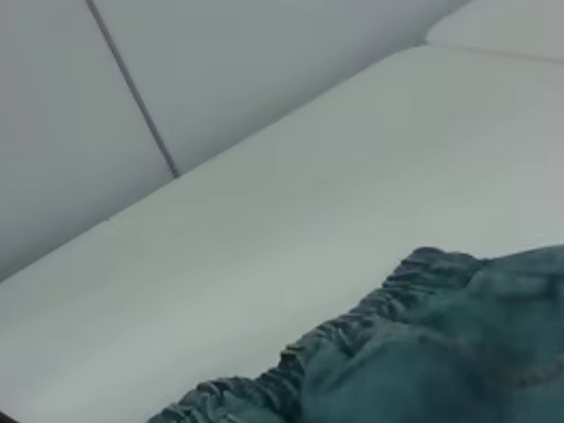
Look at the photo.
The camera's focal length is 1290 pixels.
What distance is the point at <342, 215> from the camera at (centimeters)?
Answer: Around 72.0 centimeters
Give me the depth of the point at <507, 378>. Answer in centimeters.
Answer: Around 49.5 centimeters
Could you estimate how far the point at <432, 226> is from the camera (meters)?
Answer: Around 0.664 meters
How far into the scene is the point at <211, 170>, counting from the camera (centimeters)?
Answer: Around 87.3 centimeters
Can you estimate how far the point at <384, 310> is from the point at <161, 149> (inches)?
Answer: Around 14.2 inches
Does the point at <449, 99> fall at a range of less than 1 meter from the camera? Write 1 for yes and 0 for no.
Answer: 1
